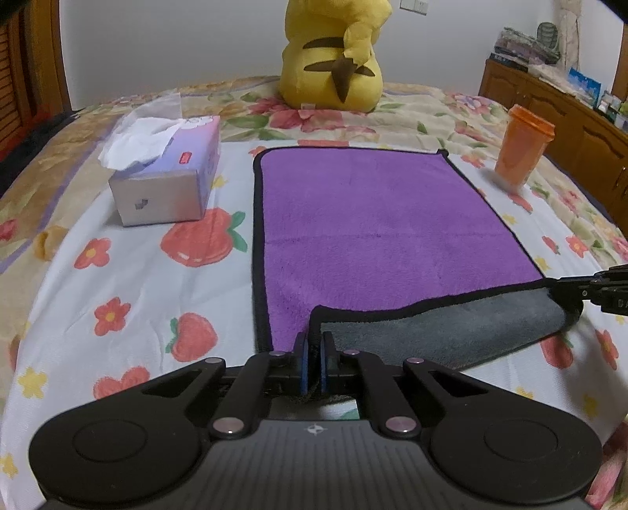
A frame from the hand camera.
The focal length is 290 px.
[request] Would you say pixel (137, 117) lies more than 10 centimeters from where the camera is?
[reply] Yep
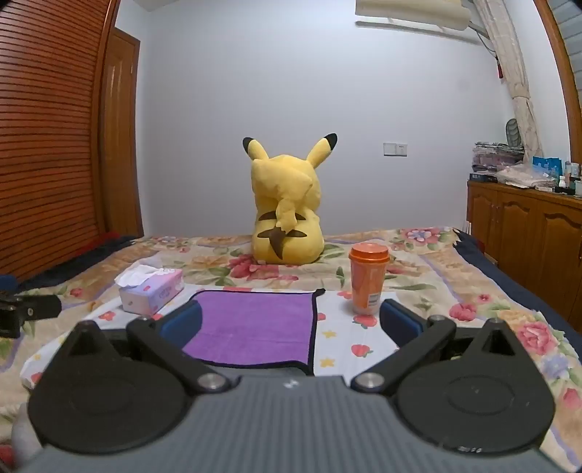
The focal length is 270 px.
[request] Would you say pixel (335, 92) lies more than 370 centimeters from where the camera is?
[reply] Nope
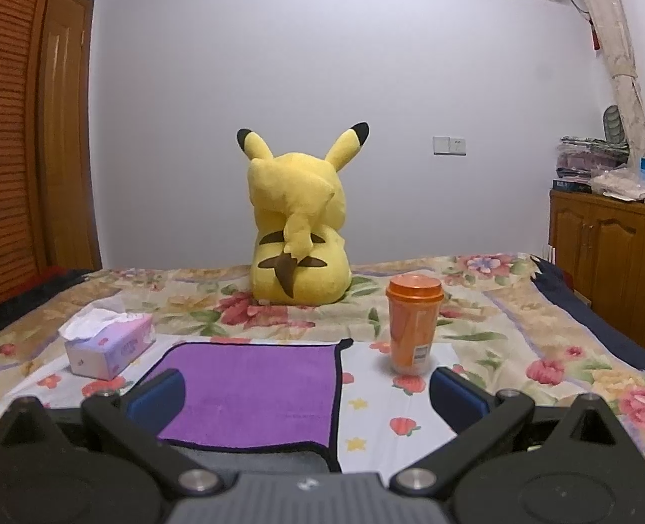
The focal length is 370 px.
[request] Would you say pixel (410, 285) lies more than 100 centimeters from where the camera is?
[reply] Nope
